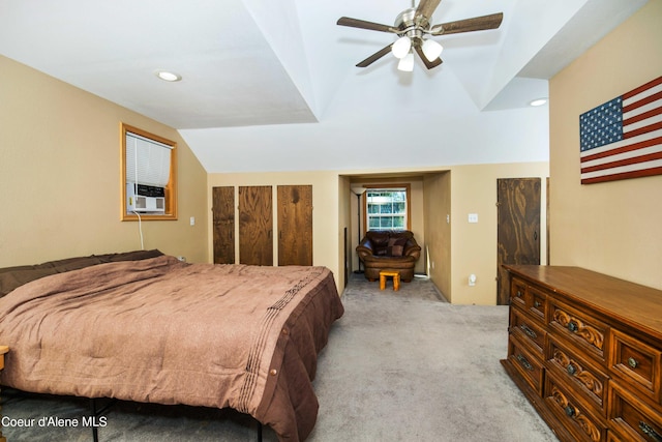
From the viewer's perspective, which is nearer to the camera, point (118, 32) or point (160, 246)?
point (118, 32)

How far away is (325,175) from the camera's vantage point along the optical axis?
3957 mm

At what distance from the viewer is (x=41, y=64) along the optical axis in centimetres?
195

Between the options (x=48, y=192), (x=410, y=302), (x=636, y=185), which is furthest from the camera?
(x=410, y=302)

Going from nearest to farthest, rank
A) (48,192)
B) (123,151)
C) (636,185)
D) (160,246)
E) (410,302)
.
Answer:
(636,185) < (48,192) < (123,151) < (160,246) < (410,302)

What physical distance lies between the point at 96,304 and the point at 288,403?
1.38 meters

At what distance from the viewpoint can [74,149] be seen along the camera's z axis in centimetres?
229

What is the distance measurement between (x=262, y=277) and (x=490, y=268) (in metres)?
3.20

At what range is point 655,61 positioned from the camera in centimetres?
135

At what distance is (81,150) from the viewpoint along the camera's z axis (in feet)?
7.65

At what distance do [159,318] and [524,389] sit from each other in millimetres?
2399

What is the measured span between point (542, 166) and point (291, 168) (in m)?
3.55

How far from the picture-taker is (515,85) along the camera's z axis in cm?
228

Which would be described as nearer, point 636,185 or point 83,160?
point 636,185

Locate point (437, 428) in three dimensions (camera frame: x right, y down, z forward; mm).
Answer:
(640, 1249, 1556)

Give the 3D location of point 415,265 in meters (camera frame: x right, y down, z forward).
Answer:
(1.73, 0.91, 5.30)

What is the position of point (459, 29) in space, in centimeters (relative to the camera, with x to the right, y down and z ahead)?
(82, -121, 163)

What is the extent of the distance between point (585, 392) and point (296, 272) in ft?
6.96

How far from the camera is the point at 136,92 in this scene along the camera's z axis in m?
2.40

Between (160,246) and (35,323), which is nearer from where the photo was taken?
(35,323)

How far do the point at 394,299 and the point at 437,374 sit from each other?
186 cm

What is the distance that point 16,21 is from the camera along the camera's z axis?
1529 millimetres

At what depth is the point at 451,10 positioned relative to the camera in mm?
2035
